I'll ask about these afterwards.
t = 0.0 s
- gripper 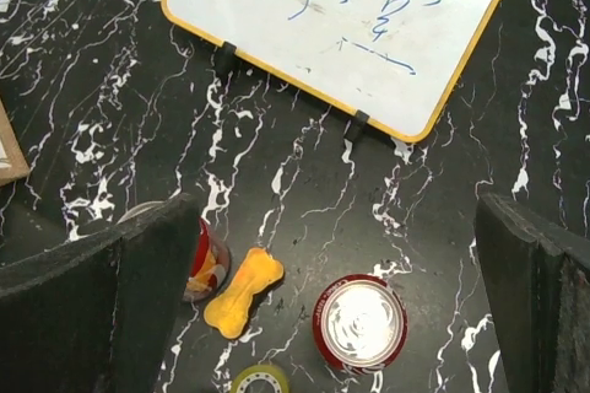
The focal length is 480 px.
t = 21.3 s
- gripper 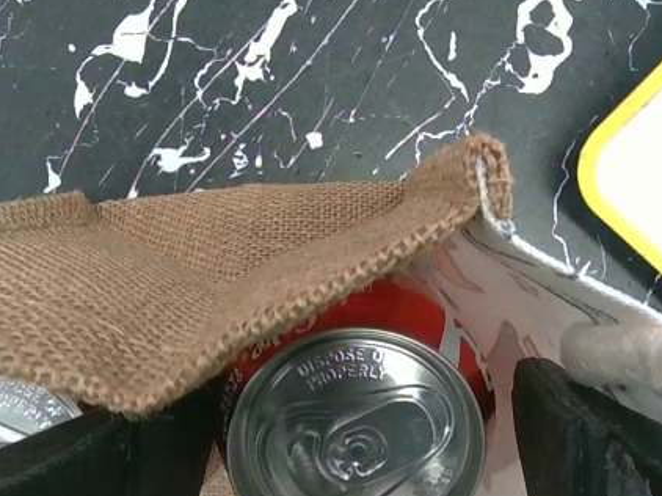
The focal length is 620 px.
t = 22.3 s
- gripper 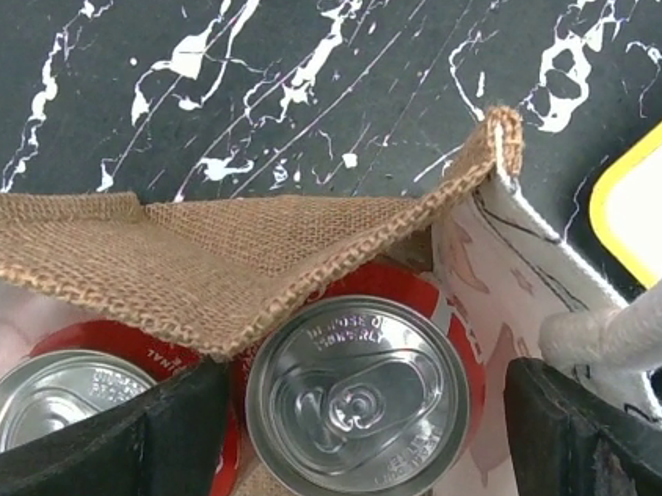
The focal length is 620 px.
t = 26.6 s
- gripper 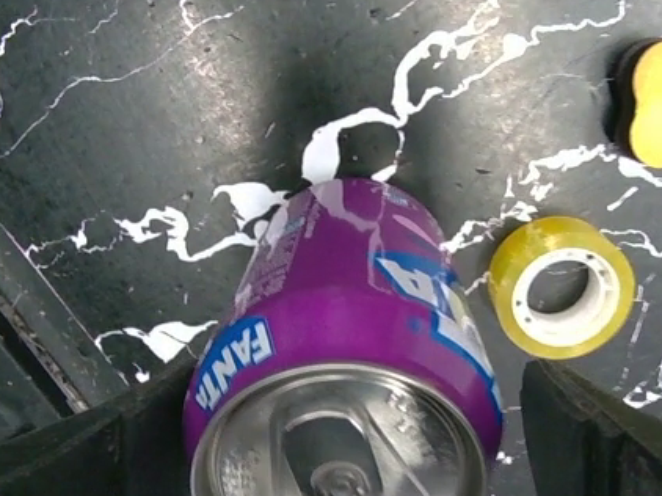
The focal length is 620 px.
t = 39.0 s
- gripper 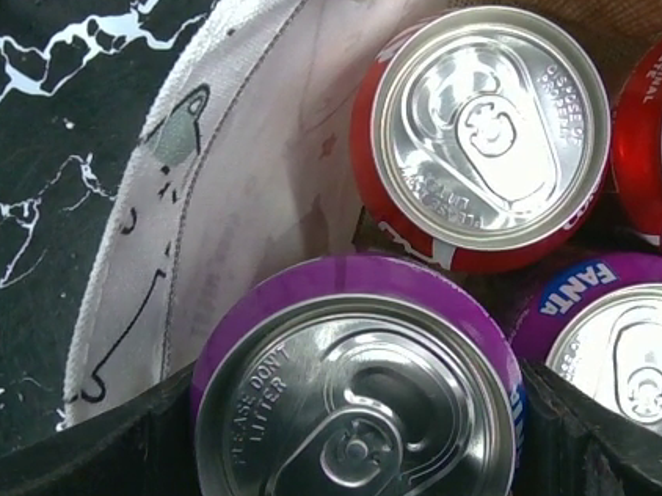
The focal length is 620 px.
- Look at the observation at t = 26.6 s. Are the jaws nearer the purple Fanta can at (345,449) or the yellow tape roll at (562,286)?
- the purple Fanta can
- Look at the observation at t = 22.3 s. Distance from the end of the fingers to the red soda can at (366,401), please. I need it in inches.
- 0.3 inches
